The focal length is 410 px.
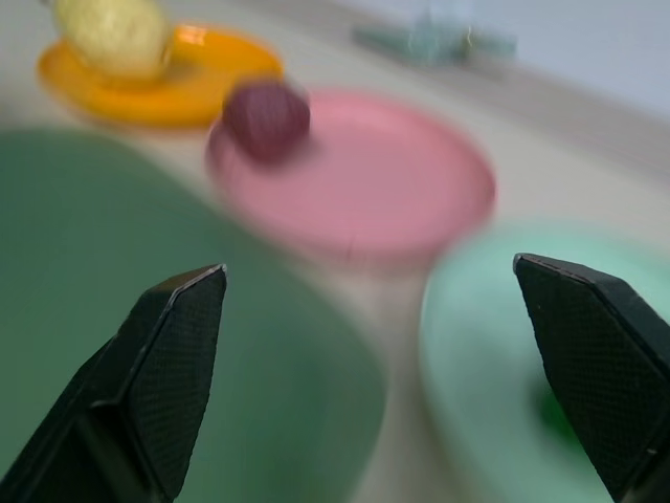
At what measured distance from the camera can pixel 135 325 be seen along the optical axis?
67 mm

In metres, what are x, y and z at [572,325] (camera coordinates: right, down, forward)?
(0.046, 0.014, 0.078)

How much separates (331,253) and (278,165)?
9.5 centimetres

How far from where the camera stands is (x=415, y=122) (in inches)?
14.50

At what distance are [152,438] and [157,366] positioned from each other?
11 mm

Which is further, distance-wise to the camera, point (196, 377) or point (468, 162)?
point (468, 162)

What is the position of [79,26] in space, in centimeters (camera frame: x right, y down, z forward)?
(-19.7, -17.5, 32.5)

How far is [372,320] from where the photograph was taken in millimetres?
204

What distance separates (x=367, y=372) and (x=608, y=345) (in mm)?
124

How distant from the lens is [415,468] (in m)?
0.15

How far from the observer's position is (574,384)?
0.254ft

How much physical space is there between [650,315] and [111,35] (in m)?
0.39

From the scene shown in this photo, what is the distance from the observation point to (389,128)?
0.36m

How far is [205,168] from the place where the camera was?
0.29 m

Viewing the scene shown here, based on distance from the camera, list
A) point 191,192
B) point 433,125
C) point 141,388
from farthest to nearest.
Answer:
point 433,125
point 191,192
point 141,388

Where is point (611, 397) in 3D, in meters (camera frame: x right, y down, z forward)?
(0.046, 0.024, 0.067)

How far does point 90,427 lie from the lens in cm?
5.5

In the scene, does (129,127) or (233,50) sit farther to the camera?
(233,50)

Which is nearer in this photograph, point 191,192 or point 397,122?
point 191,192

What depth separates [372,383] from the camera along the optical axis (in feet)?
0.59

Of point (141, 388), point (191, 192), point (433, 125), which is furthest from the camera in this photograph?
point (433, 125)

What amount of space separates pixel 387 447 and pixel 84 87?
1.179ft

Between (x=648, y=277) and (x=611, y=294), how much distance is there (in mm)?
221
